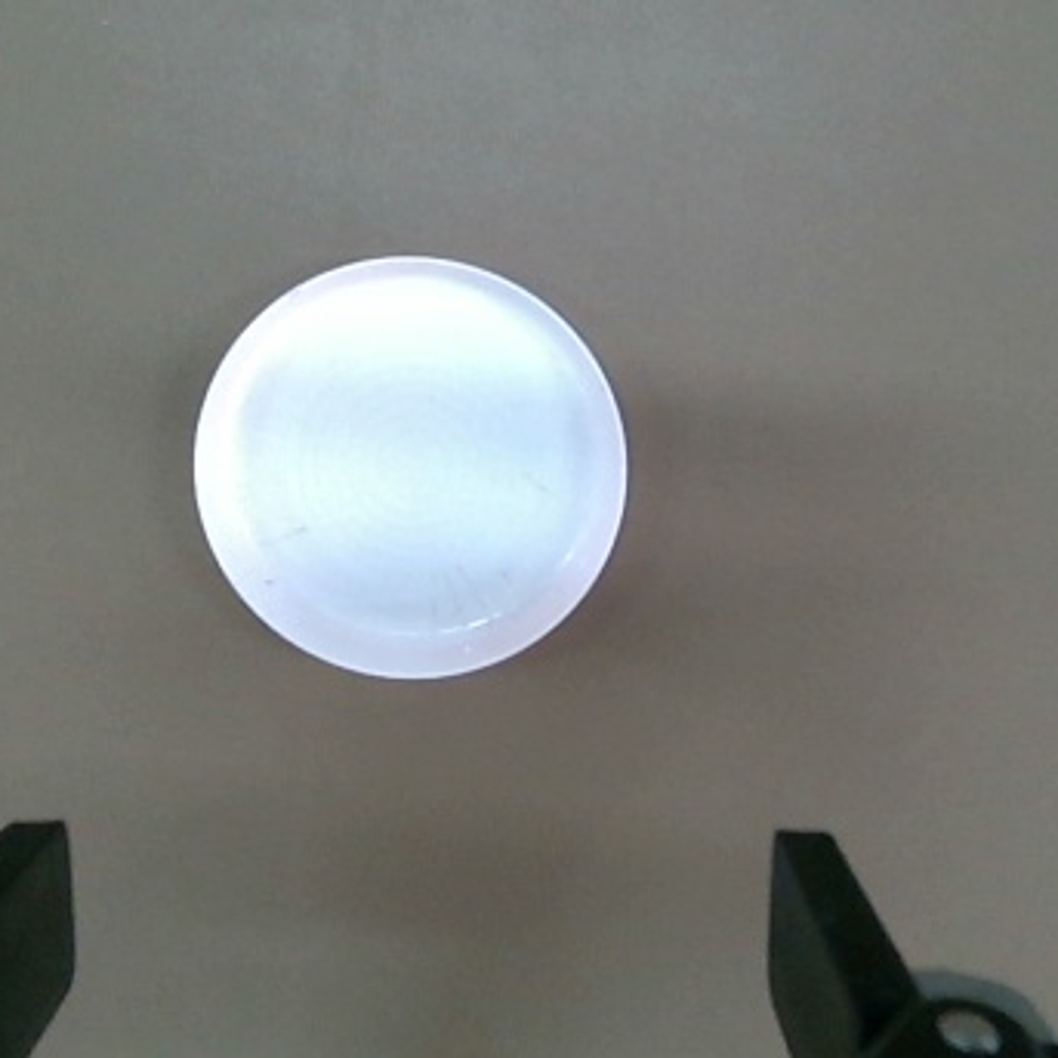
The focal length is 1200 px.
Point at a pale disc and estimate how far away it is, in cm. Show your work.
Pixel: (414, 467)
Edge pixels: (216, 371), (602, 564)
Apparent size = sqrt((602 - 216)**2 + (564 - 371)**2) = 432 px
Actual size ~ 18.4 cm
Distance from the camera = focal length * actual size / apparent size = 1200 * 18.4 / 432 = 51.1 cm
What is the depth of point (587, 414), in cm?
51.7
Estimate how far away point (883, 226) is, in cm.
51.1
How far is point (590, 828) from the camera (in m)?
0.558
